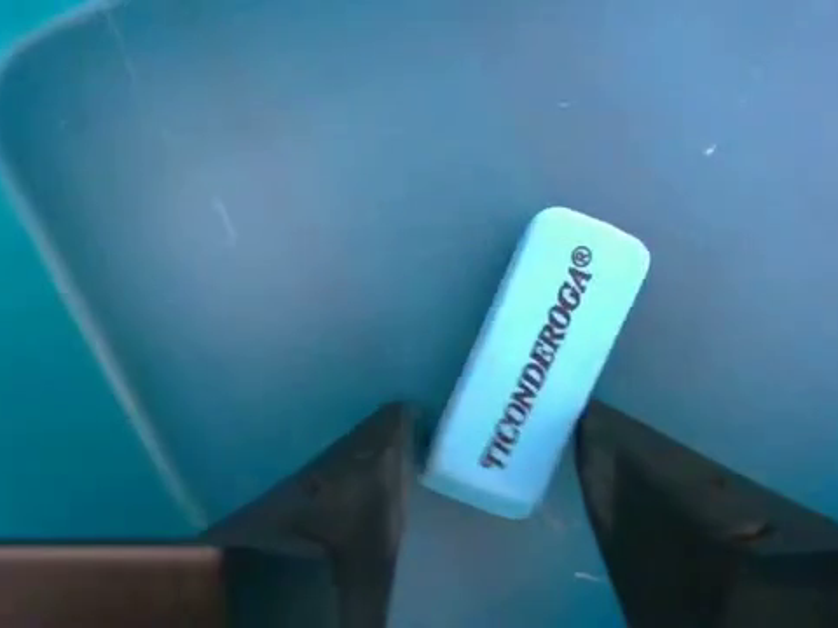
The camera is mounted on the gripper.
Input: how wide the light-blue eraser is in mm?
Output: 22 millimeters wide.
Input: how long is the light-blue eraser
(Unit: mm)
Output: Approximately 57 millimeters.
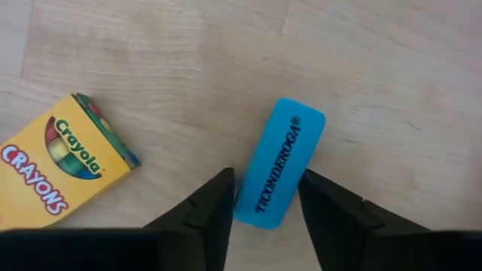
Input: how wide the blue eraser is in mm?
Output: 20 millimeters wide.
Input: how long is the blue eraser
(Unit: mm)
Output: Approximately 50 millimeters.
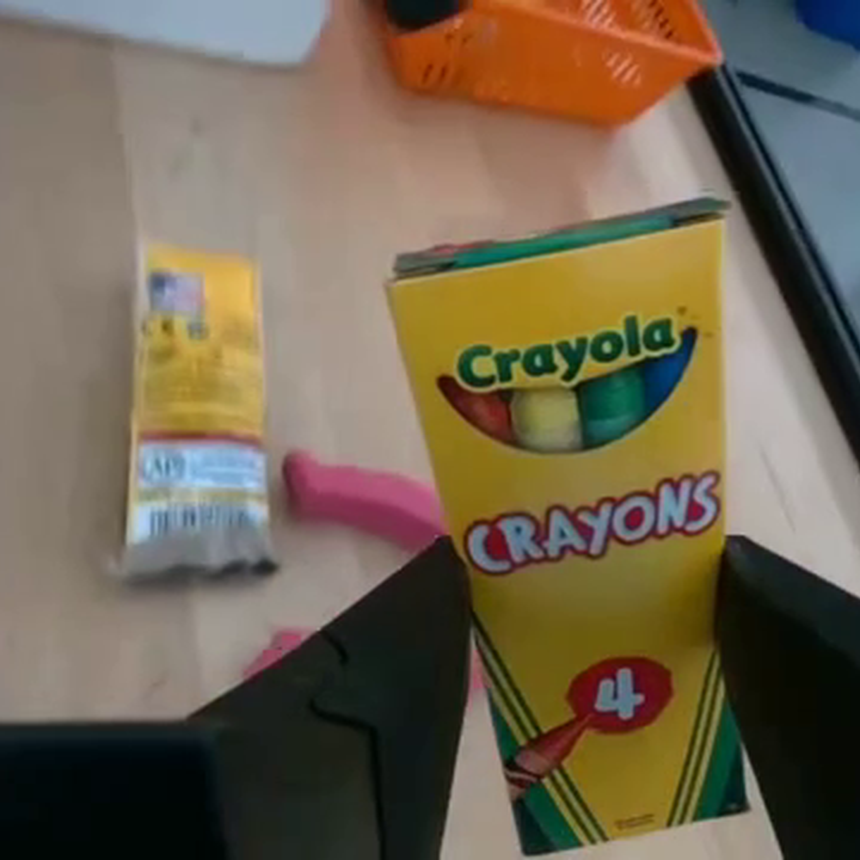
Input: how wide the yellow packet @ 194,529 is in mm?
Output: 32 millimeters wide.
